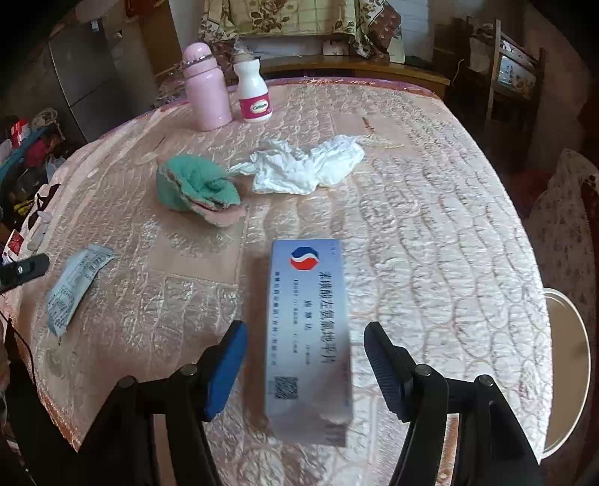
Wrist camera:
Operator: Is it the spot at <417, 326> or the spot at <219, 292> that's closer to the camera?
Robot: spot at <417, 326>
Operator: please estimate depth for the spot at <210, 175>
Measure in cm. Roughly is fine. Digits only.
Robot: 18
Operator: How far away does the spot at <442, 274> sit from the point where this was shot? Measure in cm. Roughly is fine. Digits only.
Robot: 15
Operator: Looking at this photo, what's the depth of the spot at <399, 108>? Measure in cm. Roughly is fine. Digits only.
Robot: 33
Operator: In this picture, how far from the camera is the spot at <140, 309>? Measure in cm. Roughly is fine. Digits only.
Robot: 16
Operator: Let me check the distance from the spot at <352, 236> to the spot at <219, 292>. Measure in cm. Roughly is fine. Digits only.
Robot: 11
